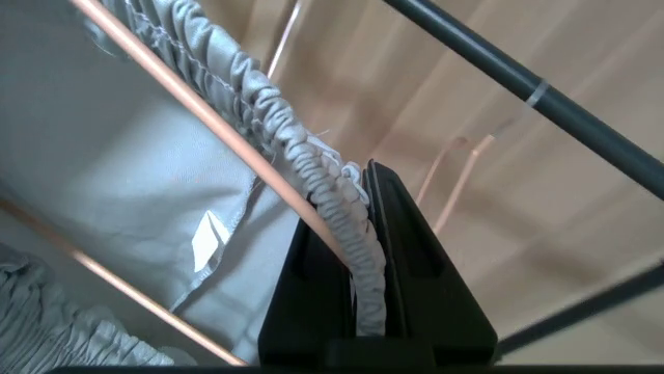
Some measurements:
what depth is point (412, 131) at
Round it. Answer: Roughly 63 cm.
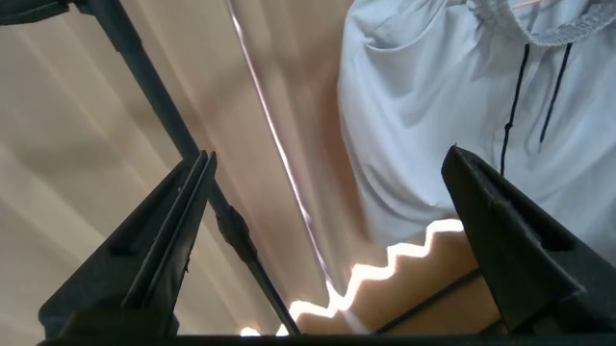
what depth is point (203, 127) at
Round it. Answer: Roughly 56 cm.
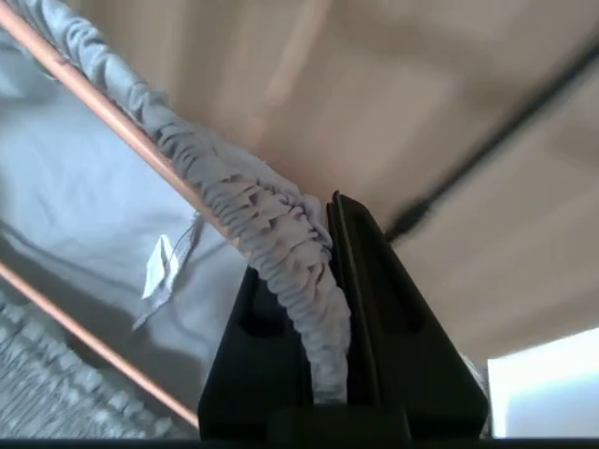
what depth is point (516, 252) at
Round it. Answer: Roughly 93 cm.
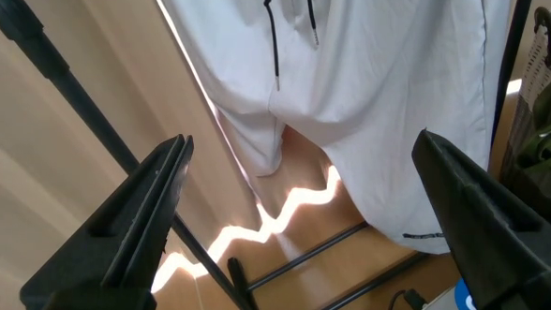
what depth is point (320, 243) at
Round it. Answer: Roughly 90 cm.
